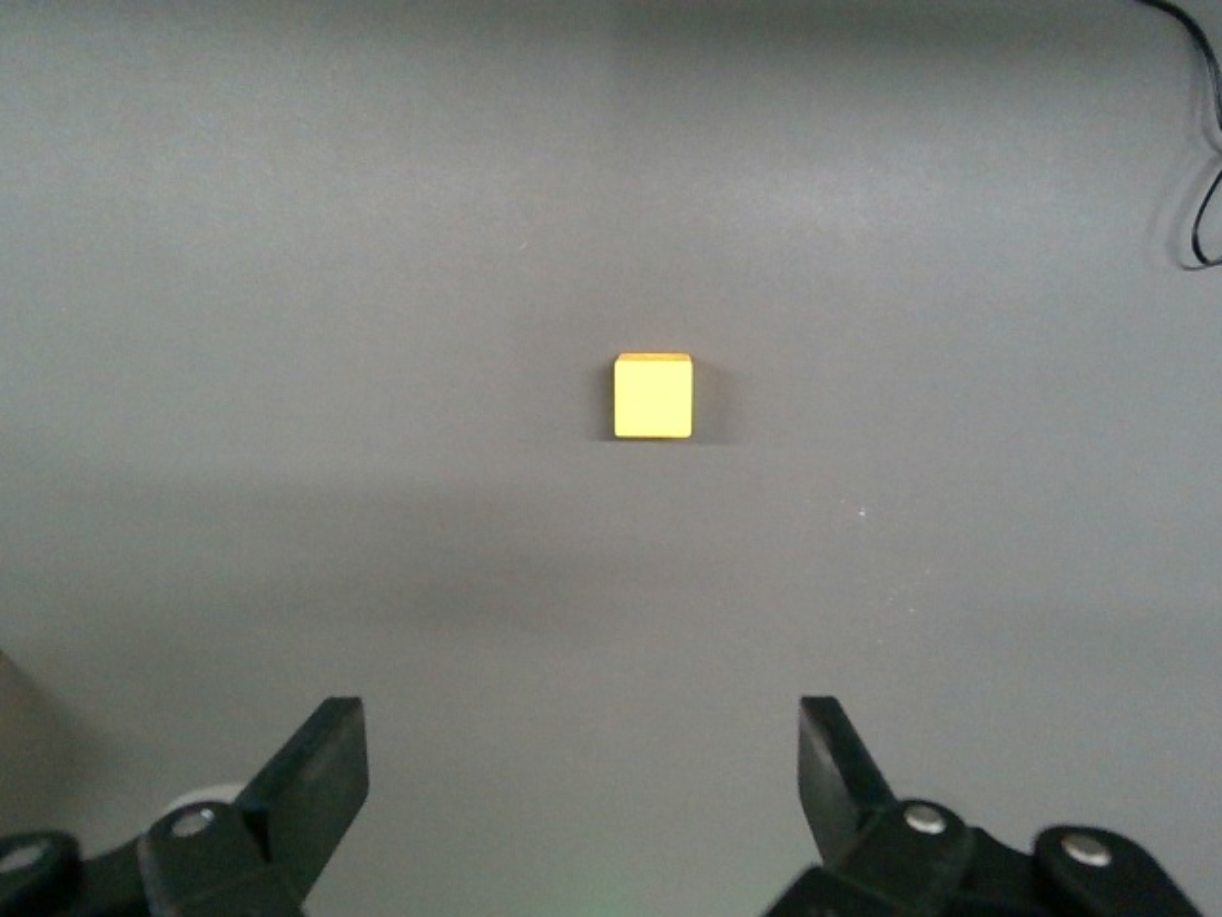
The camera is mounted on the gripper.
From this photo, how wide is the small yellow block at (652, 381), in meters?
about 0.050 m
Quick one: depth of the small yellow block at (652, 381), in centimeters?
about 48.2 cm
